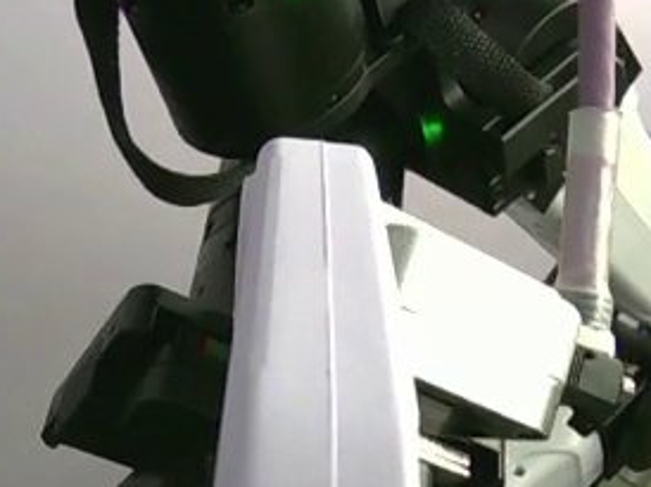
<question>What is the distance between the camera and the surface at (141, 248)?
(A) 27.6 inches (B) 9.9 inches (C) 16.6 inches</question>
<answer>A</answer>
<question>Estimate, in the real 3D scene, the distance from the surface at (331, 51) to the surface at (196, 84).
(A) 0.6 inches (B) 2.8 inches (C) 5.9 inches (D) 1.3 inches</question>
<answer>D</answer>
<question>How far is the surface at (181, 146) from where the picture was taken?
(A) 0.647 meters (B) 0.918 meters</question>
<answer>A</answer>
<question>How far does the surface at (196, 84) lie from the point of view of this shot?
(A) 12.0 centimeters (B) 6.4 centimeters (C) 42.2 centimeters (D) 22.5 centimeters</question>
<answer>D</answer>
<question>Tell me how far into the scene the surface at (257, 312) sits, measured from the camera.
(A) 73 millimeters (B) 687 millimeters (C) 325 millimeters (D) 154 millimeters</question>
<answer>A</answer>
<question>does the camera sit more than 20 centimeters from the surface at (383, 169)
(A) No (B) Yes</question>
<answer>B</answer>
